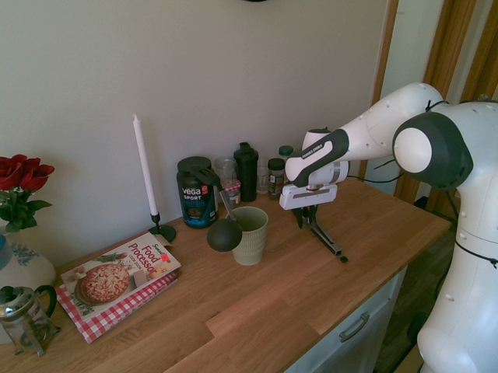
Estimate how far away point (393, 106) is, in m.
0.54
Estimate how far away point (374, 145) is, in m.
0.61
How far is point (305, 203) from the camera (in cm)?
99.6
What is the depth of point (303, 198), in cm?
98.3
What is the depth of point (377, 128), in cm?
58.2
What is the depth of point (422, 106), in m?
0.51
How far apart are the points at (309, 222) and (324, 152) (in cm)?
42.4
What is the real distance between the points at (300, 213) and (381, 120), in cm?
50.2
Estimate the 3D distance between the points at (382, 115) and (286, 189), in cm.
43.6
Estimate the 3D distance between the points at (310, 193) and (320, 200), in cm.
5.5
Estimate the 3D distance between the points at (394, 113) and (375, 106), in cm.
5.9
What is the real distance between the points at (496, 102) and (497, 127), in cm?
6.4
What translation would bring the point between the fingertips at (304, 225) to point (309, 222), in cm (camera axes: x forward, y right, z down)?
0.1, 1.6, -1.1
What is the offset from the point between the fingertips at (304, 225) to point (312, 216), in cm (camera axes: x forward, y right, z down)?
-2.4, 2.2, -3.5
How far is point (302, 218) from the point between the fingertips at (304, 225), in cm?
4.8
